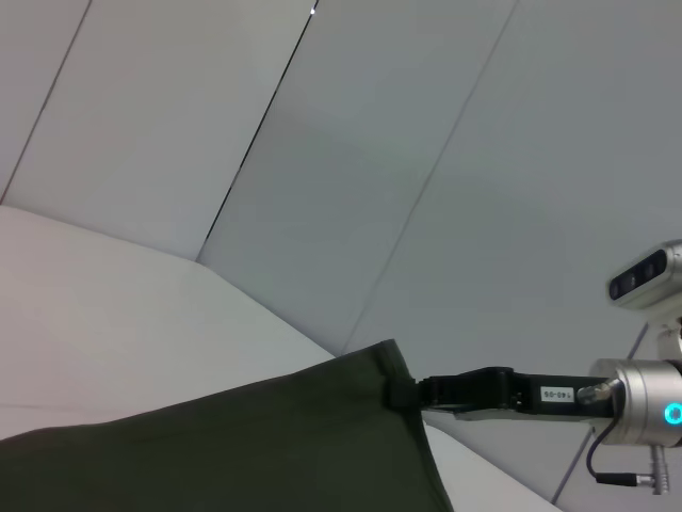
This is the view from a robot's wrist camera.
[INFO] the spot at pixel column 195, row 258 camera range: 1248 mm.
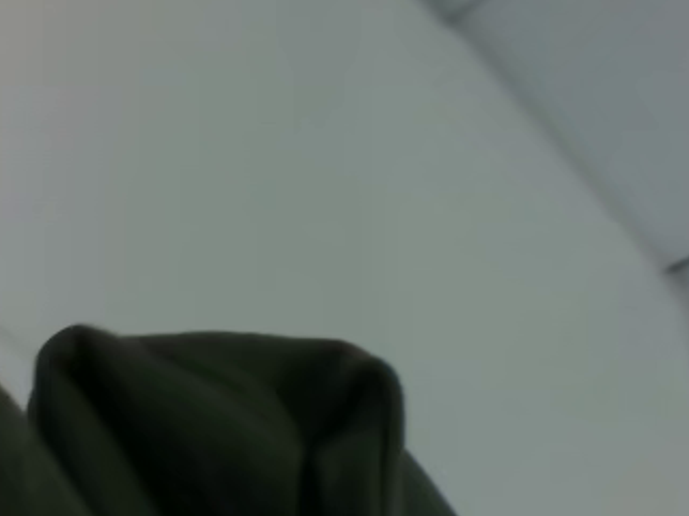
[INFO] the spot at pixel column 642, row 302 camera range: 1118 mm.
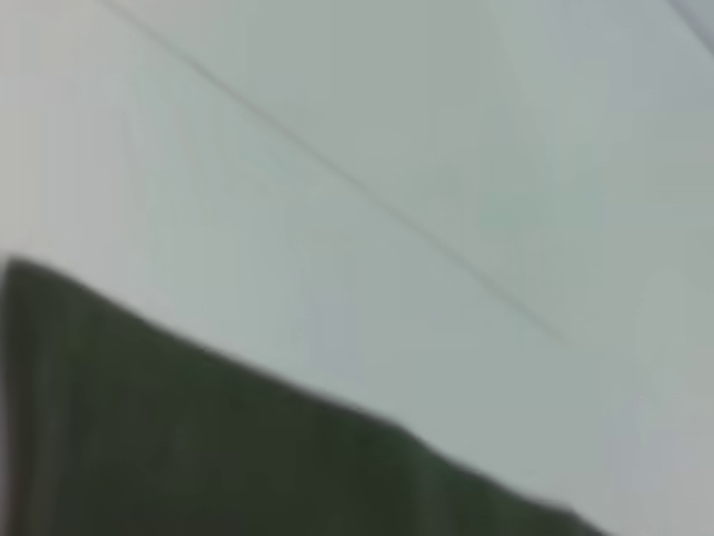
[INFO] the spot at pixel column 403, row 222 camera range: 443 mm.
